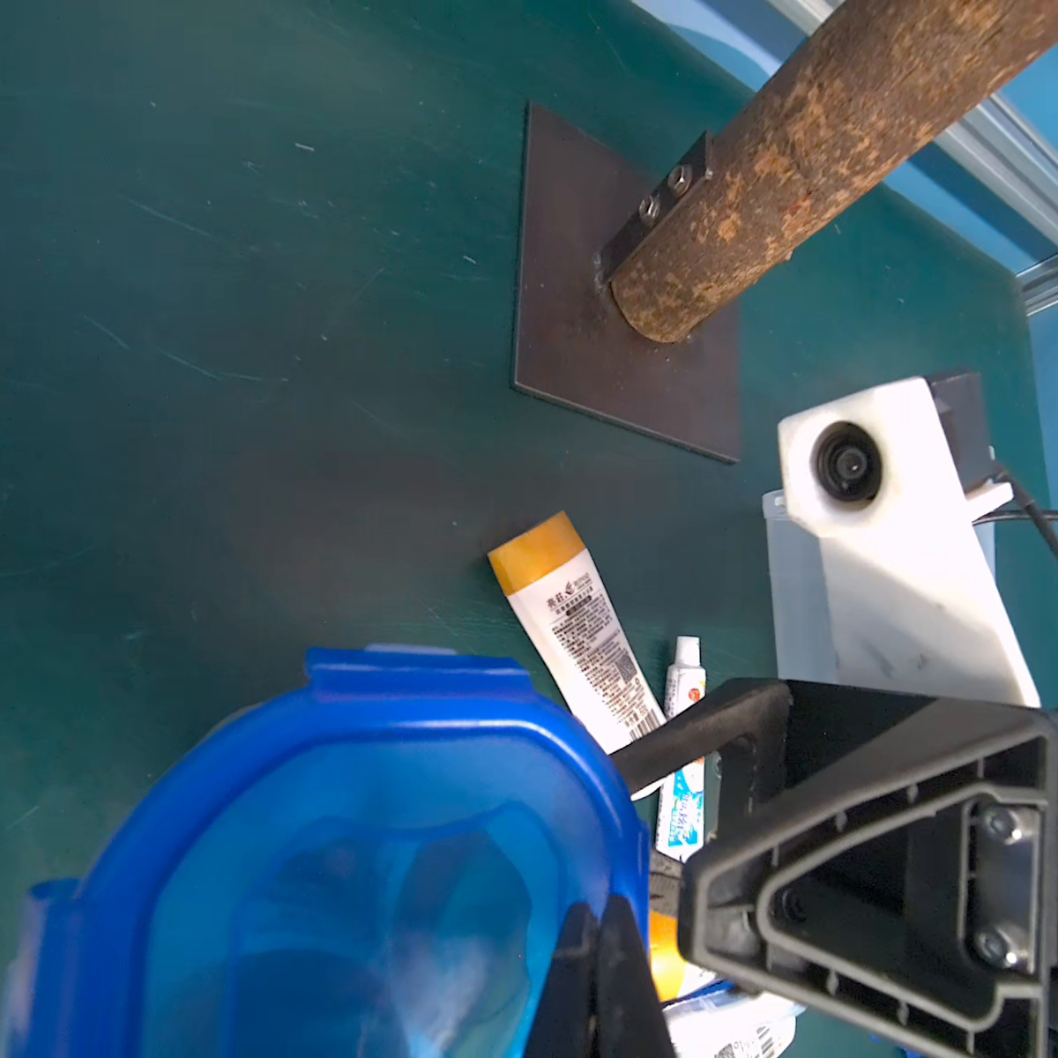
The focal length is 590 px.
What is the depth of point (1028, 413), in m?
0.558
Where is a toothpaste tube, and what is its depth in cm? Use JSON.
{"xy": [546, 570], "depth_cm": 23.5}
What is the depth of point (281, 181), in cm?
21.9
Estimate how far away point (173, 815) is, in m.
0.074
